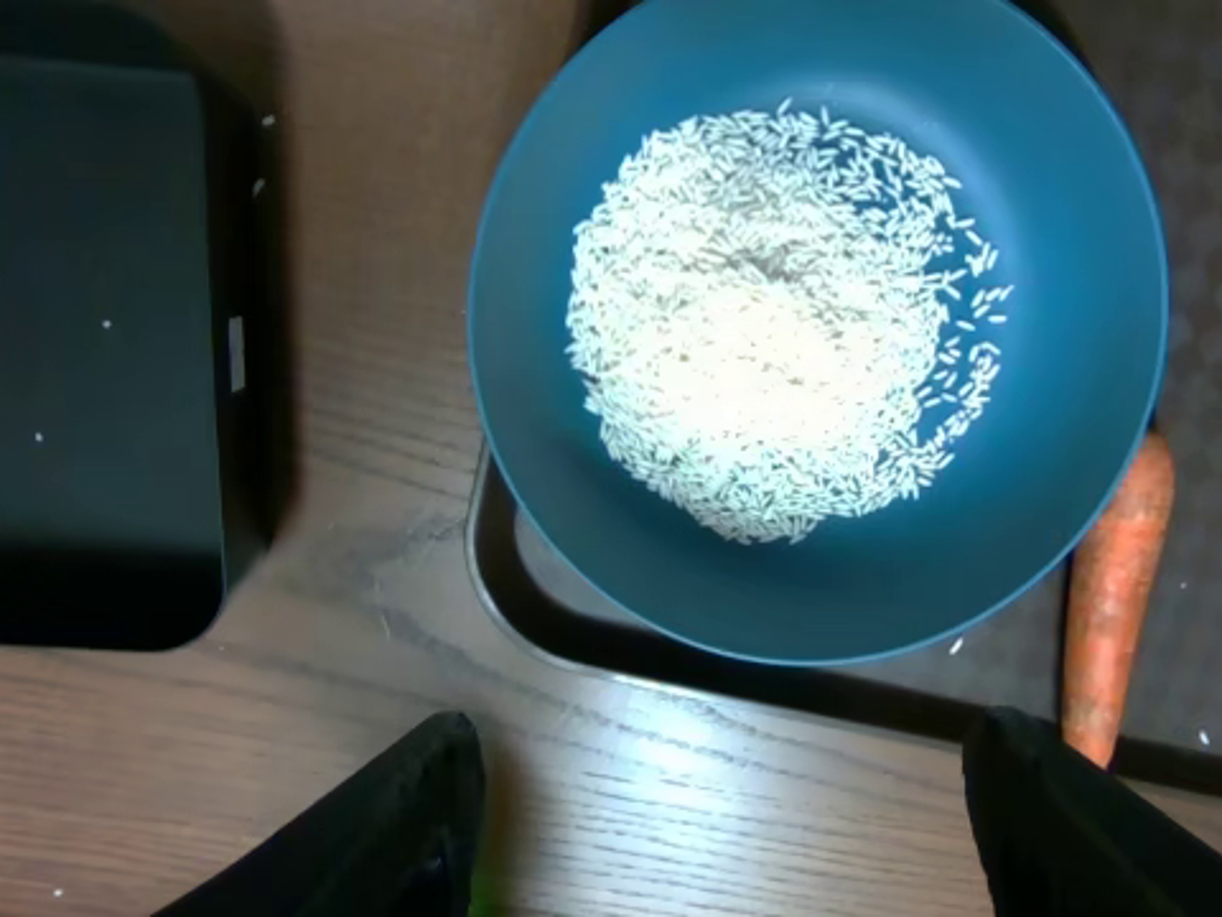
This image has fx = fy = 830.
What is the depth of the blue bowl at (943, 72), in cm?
24.5
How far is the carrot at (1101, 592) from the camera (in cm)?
27.3
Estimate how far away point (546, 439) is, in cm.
26.3
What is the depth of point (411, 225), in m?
0.268
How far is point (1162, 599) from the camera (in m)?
0.315
